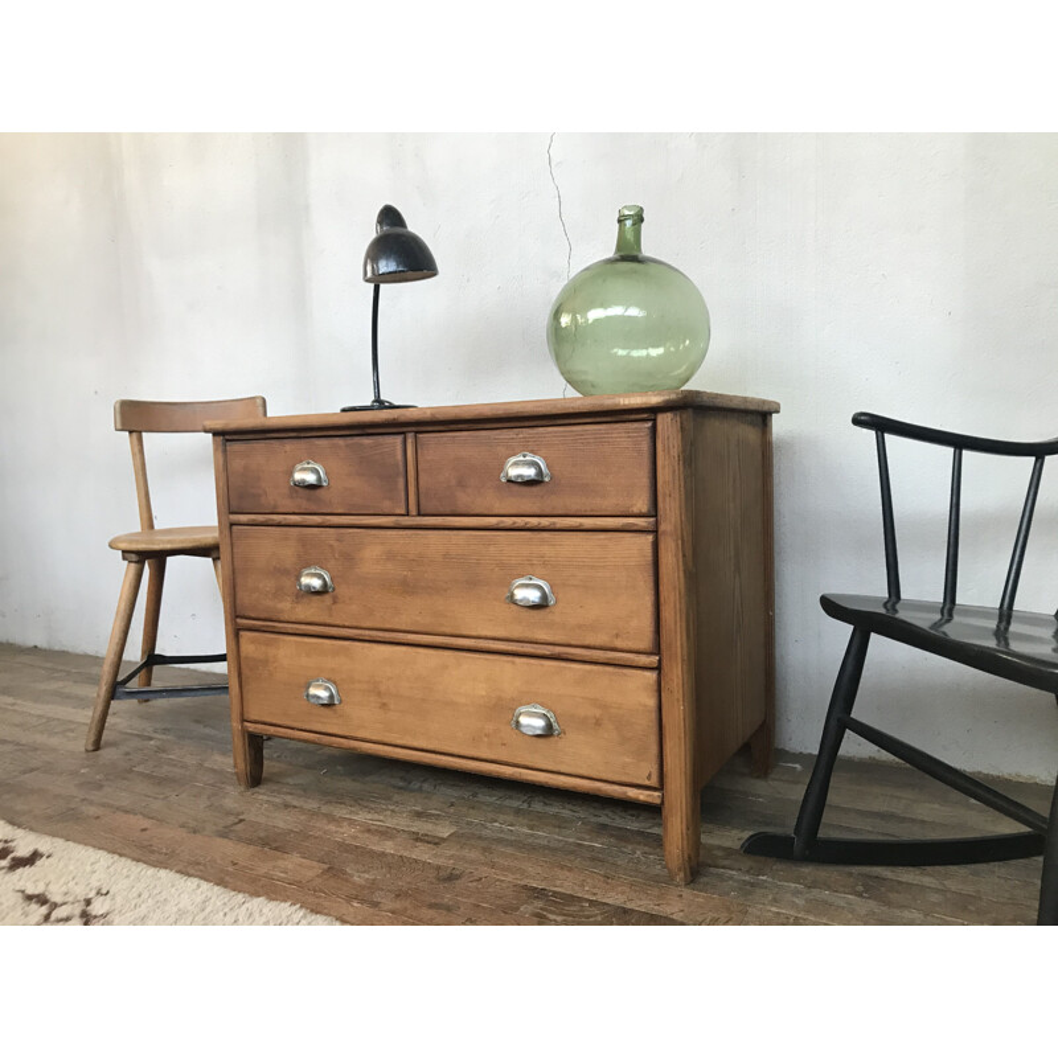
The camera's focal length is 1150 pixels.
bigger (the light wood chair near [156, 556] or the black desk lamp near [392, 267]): The light wood chair
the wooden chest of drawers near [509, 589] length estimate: 3.3 feet
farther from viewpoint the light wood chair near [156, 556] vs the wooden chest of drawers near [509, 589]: The light wood chair
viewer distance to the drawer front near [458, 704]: 7.1 feet
